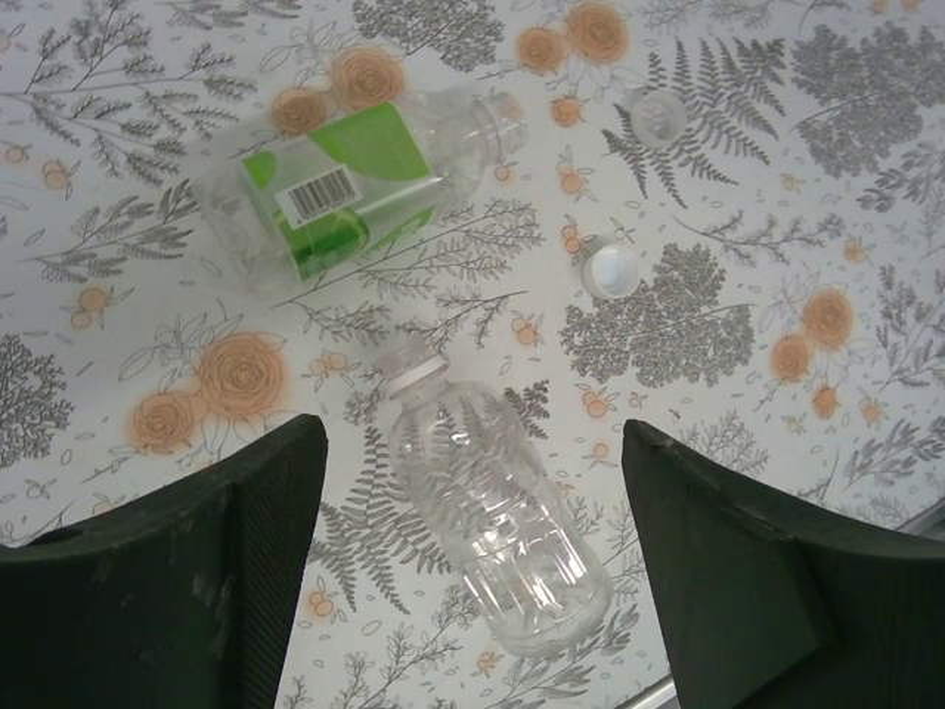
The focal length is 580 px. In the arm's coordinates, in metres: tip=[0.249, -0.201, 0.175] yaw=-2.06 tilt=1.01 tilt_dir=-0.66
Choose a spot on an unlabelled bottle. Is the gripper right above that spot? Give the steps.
Unlabelled bottle: pixel (495, 508)
Where the gripper would land: (394, 425)
Error right in the picture ~ 0.056 m
Error up in the picture ~ -0.046 m
Picture right, in the arm's axes = (cos(yaw), sin(yaw)) = (cos(-2.06), sin(-2.06)) = (-0.470, -0.883)
Picture up, in the arm's axes = (-sin(yaw), cos(yaw)) = (0.883, -0.470)
Move = error right * picture right + error up * picture up = 0.056 * (-0.470, -0.883) + (-0.046) * (0.883, -0.470) = (-0.067, -0.028) m
New position = tip + move = (0.249, -0.201) + (-0.067, -0.028) = (0.182, -0.229) m
Length of the move = sqrt((-0.067)**2 + (-0.028)**2) = 0.073 m
Lined up (within 0.02 m)? 0.073 >= 0.02, so no
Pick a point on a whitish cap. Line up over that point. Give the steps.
Whitish cap: pixel (408, 375)
Where the gripper would land: (394, 425)
Error right in the picture ~ 0.000 m
Error up in the picture ~ 0.023 m
Picture right, in the arm's axes = (cos(yaw), sin(yaw)) = (cos(-2.06), sin(-2.06)) = (-0.470, -0.883)
Picture up, in the arm's axes = (-sin(yaw), cos(yaw)) = (0.883, -0.470)
Move = error right * picture right + error up * picture up = 0.000 * (-0.470, -0.883) + 0.023 * (0.883, -0.470) = (0.020, -0.011) m
New position = tip + move = (0.249, -0.201) + (0.020, -0.011) = (0.269, -0.212) m
Length of the move = sqrt(0.020**2 + (-0.011)**2) = 0.023 m
Already lined up (within 0.02 m)? 0.023 >= 0.02, so no
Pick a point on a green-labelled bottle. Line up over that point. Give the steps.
Green-labelled bottle: pixel (347, 185)
Where the gripper would land: (394, 425)
Error right in the picture ~ -0.030 m
Error up in the picture ~ 0.104 m
Picture right, in the arm's axes = (cos(yaw), sin(yaw)) = (cos(-2.06), sin(-2.06)) = (-0.470, -0.883)
Picture up, in the arm's axes = (-sin(yaw), cos(yaw)) = (0.883, -0.470)
Move = error right * picture right + error up * picture up = -0.030 * (-0.470, -0.883) + 0.104 * (0.883, -0.470) = (0.106, -0.022) m
New position = tip + move = (0.249, -0.201) + (0.106, -0.022) = (0.355, -0.223) m
Length of the move = sqrt(0.106**2 + (-0.022)**2) = 0.108 m
Already lined up (within 0.02 m)? 0.108 >= 0.02, so no
